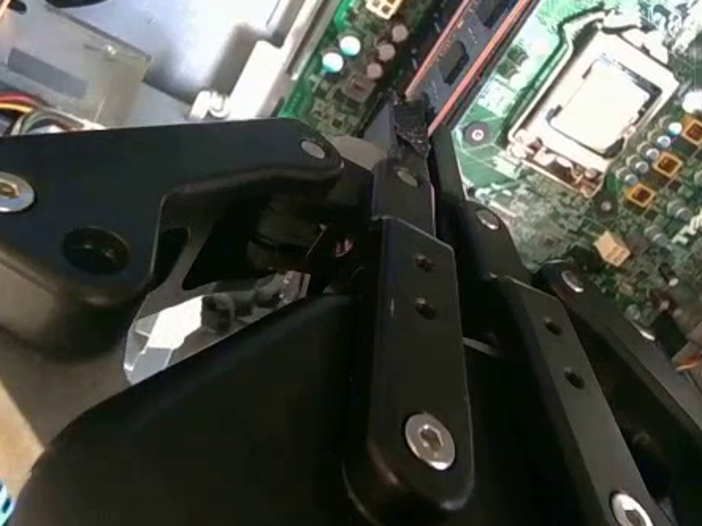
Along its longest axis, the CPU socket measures 0.071 m.
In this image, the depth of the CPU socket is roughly 0.265 m.
